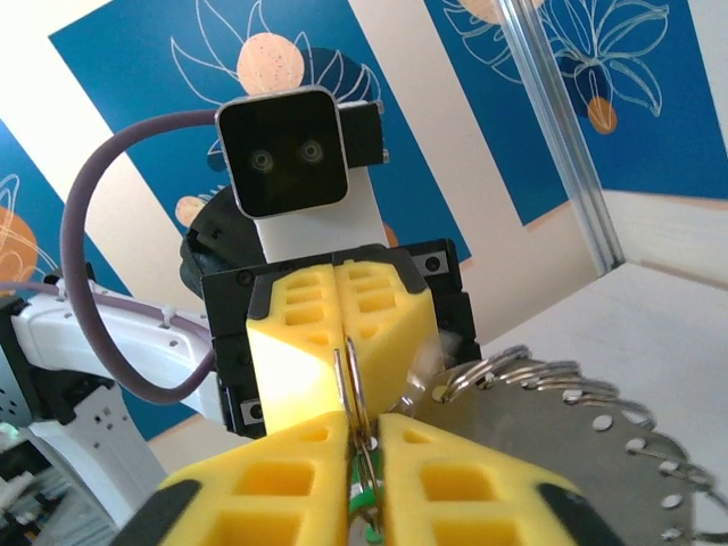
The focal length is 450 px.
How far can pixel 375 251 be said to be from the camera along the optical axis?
0.160 metres

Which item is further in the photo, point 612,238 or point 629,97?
point 612,238

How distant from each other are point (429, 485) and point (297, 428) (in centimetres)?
2.6

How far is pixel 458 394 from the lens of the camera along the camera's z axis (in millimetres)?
114

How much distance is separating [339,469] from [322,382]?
0.029 meters

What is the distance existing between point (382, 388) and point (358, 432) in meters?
0.013

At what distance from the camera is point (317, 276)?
0.142m

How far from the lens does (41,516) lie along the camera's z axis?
112.5 centimetres

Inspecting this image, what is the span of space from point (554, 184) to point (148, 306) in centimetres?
71.2

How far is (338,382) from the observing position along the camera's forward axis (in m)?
0.091

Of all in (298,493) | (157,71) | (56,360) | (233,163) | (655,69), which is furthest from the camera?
(157,71)

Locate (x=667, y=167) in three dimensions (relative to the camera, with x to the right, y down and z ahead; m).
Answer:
(0.425, -0.147, 0.617)

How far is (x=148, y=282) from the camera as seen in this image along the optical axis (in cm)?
73.1

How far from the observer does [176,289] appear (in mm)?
742

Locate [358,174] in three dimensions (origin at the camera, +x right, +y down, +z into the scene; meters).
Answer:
(-0.001, -0.039, 0.179)

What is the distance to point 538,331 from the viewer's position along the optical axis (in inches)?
28.99

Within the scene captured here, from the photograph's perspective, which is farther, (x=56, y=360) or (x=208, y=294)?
(x=56, y=360)
